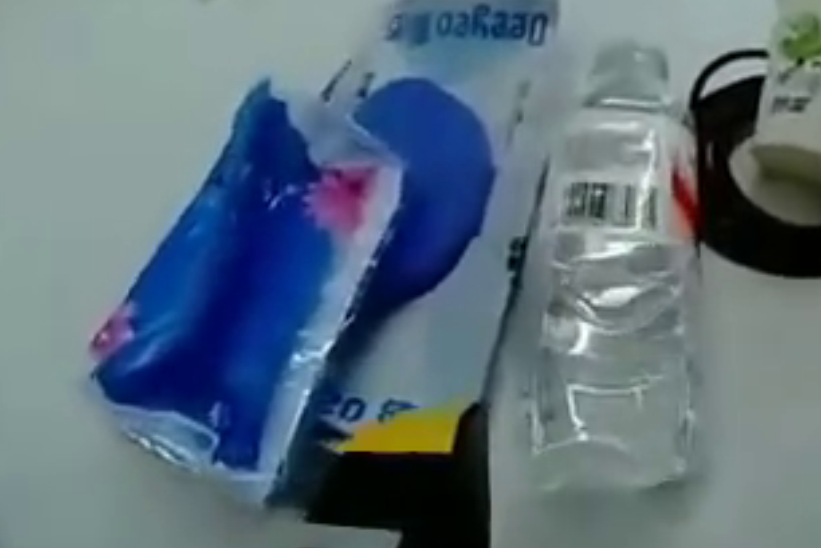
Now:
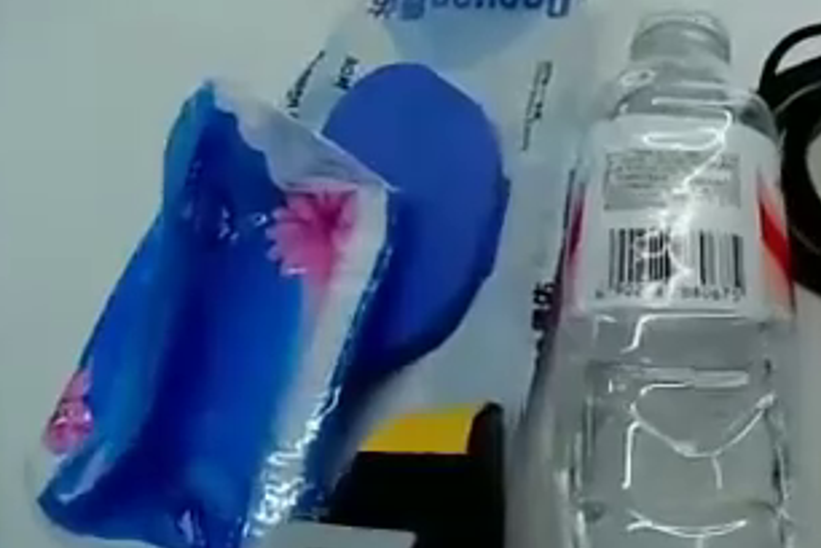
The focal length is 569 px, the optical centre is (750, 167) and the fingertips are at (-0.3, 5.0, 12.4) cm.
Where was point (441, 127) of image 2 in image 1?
[442, 126]
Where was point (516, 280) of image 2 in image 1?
[497, 240]
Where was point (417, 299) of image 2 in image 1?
[420, 250]
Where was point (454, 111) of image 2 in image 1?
[453, 115]
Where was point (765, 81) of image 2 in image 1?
[696, 94]
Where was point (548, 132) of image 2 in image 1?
[527, 134]
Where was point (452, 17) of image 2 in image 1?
[452, 43]
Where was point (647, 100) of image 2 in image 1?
[600, 111]
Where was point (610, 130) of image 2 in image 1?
[572, 133]
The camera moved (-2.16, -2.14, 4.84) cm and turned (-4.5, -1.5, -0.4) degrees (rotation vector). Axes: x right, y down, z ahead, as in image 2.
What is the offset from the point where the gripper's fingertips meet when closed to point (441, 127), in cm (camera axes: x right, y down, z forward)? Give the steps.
Same point in image 1: (442, 126)
Lens distortion: significant, but it mostly cancels in the depth
Without the rotation = (442, 126) rotated by (4.5, 1.5, 0.4) degrees = (459, 80)
Parallax in y = 80 - 127 = -47 px
Pixels from centre = 80 - 167 = -87 px
Depth = (focal length * move down - pixels from centre * move ahead) / parallax = (569 * (-2.14) - (-87) * 4.84) / (-47) = (-1217.66 - (-421.08)) / (-47) = -796.58 / (-47) = 16.9 cm
Right of the camera ≈ -10.2 cm
Down from the camera ≈ -1.3 cm
From the fingertips = (right, down, depth) - fingertips = (-10.2, -1.3, 16.9) - (-0.3, 5.0, 12.4) = (-9.9, -6.3, 4.5) cm
Between the fingers? no
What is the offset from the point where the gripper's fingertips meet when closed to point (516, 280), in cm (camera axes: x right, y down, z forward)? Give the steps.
Same point in image 1: (497, 240)
Lens distortion: significant, but it mostly cancels in the depth
Without the rotation = (497, 240) rotated by (4.5, 1.5, 0.4) degrees = (516, 193)
Parallax in y = 193 - 280 = -87 px
Pixels from centre = 193 - 167 = 26 px
Depth = (focal length * move down - pixels from centre * move ahead) / parallax = (569 * (-2.14) - 26 * 4.84) / (-87) = (-1217.66 - 125.84) / (-87) = -1343.5 / (-87) = 15.4 cm
Right of the camera ≈ -6.9 cm
Down from the camera ≈ 3.3 cm
From the fingertips = (right, down, depth) - fingertips = (-6.9, 3.3, 15.4) - (-0.3, 5.0, 12.4) = (-6.6, -1.7, 3.0) cm
Between the fingers? no
